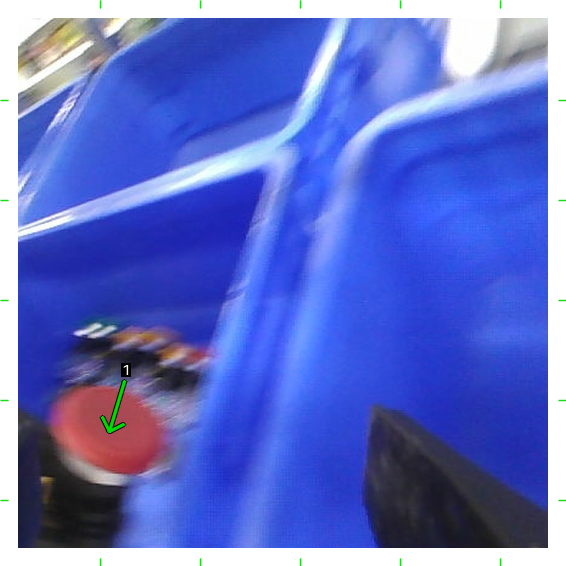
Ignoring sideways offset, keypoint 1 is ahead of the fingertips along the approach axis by 5.8 cm.
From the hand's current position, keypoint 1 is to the left.
